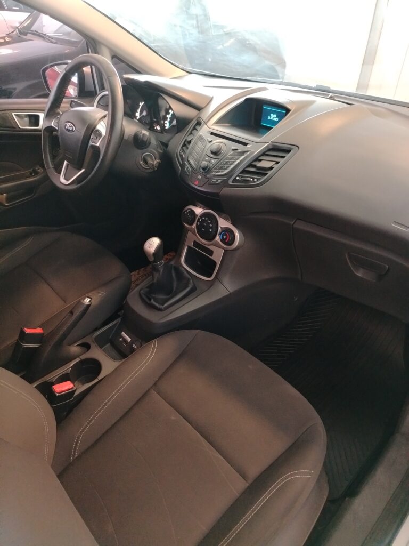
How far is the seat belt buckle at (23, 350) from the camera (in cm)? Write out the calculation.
Edges: (34, 327), (16, 374)
Real size ≈ 12.2 cm
Size in the image = sqrt((34 - 16)^2 + (374 - 327)^2) = 50 px
Focal length ≈ 380 px
Distance = focal length * real size / size in the image = 380 * 12.2 / 50 = 92.7 cm
